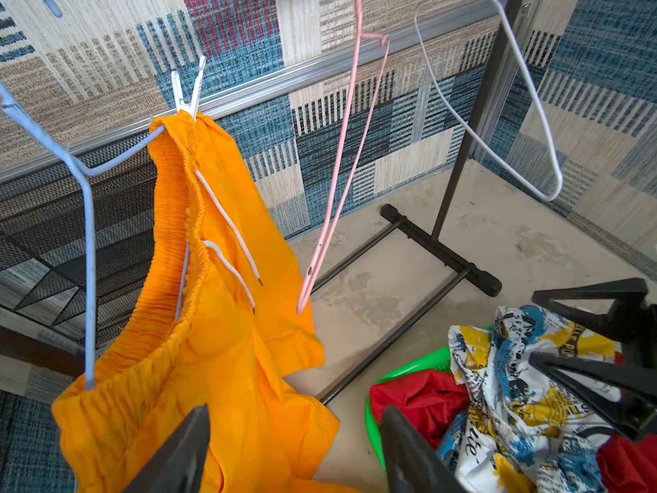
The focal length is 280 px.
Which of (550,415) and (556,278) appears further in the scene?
(556,278)

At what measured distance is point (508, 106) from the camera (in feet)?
2.571

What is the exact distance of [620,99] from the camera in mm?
602

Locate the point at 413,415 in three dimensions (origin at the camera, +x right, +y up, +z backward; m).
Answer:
(0.117, -0.224, -0.413)

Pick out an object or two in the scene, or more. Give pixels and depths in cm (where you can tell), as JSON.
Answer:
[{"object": "thin blue wire hanger", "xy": [89, 277]}, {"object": "clothespin", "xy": [186, 106], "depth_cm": 29.0}, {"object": "bright orange shorts", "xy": [215, 342], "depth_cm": 21.3}]

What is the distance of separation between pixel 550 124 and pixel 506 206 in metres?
0.216

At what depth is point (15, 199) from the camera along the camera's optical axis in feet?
1.226

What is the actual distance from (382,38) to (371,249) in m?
0.403

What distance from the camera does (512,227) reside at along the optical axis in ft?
2.237

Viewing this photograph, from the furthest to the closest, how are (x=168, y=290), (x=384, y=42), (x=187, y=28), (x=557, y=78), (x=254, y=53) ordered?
(x=557, y=78) > (x=384, y=42) > (x=254, y=53) > (x=187, y=28) > (x=168, y=290)

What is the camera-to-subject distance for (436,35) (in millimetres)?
604

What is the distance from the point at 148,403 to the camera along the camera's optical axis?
14.0cm

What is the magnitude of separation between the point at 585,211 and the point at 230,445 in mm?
842

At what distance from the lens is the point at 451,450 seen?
0.371m

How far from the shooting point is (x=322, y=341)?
1.840ft

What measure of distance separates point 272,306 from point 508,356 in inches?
14.39

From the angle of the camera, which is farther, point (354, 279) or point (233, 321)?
point (354, 279)

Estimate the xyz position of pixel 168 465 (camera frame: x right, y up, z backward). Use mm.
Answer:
(-38, -48, -62)
